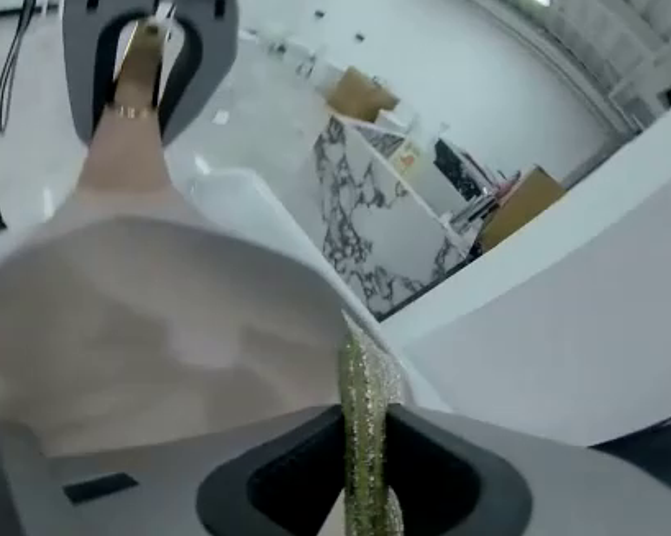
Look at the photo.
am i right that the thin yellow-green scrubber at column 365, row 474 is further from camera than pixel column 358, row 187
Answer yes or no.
No.
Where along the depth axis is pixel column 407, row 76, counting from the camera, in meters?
3.261 m.
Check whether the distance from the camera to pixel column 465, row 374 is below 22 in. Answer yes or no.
Yes.
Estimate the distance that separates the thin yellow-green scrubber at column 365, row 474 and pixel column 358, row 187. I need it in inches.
22.8 in.
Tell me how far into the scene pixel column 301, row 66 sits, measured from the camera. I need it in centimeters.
374.2 cm.
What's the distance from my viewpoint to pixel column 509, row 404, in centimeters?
21.7 cm.
